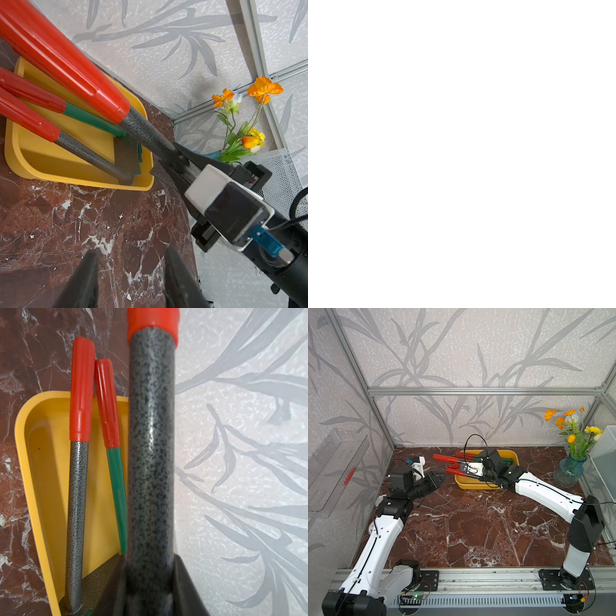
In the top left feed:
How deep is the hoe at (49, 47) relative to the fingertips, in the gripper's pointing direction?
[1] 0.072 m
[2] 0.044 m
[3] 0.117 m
1

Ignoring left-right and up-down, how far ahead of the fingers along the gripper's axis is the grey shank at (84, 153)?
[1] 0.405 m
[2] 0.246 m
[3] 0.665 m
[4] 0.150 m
2

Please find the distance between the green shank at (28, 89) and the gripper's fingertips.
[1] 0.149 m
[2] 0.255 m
2

